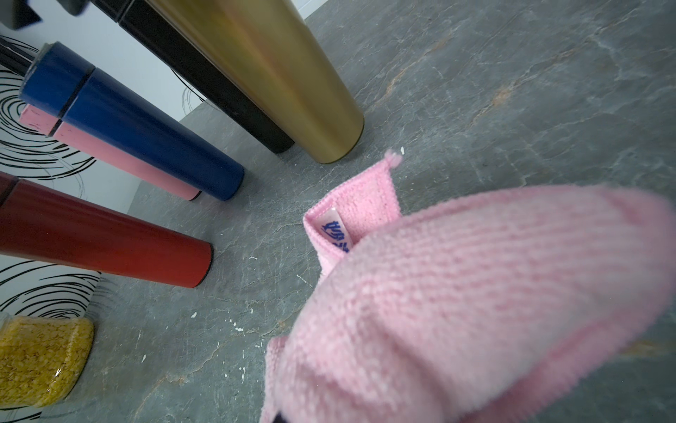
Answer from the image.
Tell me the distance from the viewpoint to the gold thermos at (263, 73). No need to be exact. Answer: The gold thermos at (263, 73) lies at roughly 0.18 meters from the camera.
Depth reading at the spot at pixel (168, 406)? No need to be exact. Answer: The depth of the spot at pixel (168, 406) is 0.28 meters.
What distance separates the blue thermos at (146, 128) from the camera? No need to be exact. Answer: The range from the camera to the blue thermos at (146, 128) is 0.27 meters.
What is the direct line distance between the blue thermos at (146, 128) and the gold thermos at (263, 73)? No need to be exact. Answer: In the real scene, the blue thermos at (146, 128) and the gold thermos at (263, 73) are separated by 0.19 meters, point to point.
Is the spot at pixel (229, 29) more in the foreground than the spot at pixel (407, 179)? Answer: Yes.
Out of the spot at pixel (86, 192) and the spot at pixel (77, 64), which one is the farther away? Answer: In terms of distance to the camera, between the spot at pixel (86, 192) and the spot at pixel (77, 64) the larger belongs to the spot at pixel (86, 192).
